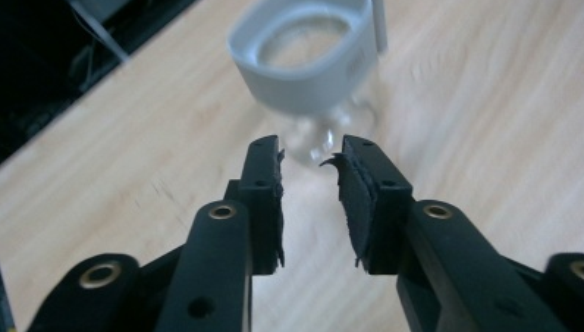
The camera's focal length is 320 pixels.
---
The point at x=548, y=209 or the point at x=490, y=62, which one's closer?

point at x=548, y=209

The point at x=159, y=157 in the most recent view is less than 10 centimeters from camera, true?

no

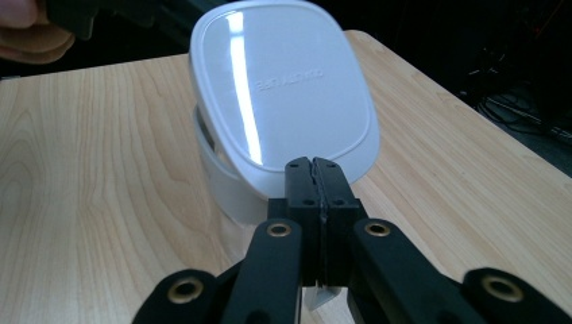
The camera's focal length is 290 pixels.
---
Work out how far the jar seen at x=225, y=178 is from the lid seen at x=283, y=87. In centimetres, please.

4.9

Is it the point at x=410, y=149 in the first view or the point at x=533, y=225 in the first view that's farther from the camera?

point at x=410, y=149 in the first view

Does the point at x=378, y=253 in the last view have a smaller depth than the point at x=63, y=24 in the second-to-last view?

yes

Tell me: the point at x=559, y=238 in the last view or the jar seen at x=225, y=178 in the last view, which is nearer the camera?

jar seen at x=225, y=178 in the last view

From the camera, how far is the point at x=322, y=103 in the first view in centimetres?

17.6

